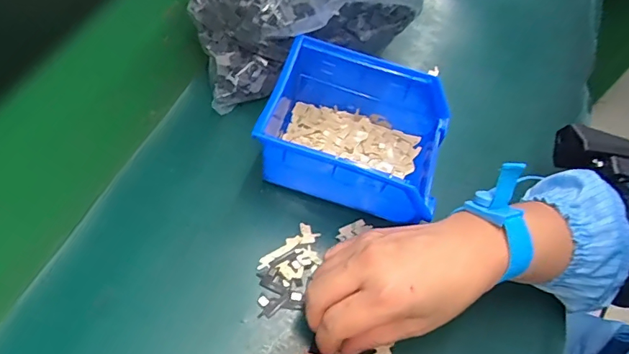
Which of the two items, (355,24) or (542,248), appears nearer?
(542,248)

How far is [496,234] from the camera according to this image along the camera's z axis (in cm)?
30.3

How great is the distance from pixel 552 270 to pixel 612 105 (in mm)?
1420

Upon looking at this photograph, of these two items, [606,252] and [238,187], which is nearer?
[606,252]

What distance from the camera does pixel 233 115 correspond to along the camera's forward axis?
0.416m

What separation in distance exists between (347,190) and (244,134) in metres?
0.110

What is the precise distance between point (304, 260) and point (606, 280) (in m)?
0.210

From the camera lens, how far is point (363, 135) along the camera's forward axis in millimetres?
413

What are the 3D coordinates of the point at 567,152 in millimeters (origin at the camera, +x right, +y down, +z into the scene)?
(199, -19, 376)

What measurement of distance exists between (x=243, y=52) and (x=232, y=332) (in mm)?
231

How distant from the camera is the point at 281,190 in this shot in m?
0.384

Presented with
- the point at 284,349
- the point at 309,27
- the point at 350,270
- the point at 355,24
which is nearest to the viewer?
the point at 350,270

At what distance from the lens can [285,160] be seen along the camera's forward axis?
34.5 centimetres

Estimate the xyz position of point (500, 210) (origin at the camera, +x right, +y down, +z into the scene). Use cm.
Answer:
(12.1, 2.2, 31.2)

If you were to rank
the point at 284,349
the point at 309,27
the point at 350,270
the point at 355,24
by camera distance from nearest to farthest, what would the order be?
the point at 350,270 → the point at 284,349 → the point at 309,27 → the point at 355,24

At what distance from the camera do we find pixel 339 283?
0.945 ft

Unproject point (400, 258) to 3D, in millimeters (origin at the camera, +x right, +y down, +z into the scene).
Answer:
(51, 48, 283)

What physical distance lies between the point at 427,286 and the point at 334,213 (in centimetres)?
12.1

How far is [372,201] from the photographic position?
36.3 centimetres

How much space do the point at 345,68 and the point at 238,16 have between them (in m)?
0.095

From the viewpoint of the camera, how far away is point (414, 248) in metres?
0.291

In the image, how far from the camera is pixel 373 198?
35.6 cm

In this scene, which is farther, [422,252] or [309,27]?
[309,27]
